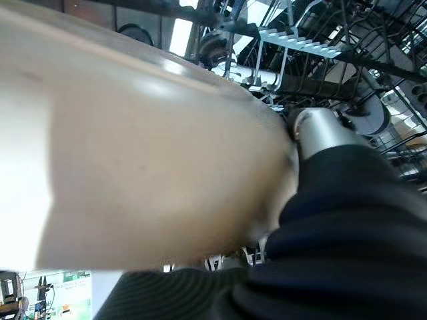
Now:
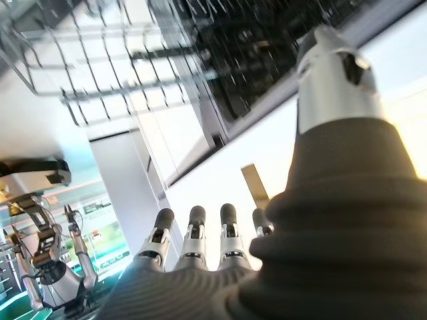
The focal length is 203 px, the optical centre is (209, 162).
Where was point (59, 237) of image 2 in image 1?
[22, 315]
